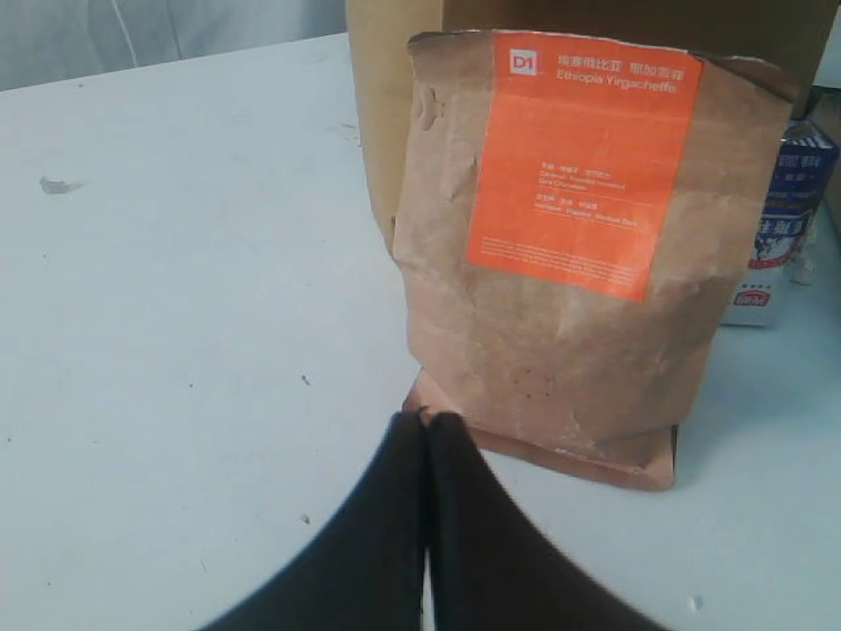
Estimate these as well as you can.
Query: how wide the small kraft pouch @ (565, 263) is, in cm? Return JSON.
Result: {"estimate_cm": 11.8}
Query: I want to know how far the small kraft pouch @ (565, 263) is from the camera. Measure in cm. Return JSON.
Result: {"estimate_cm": 22.5}
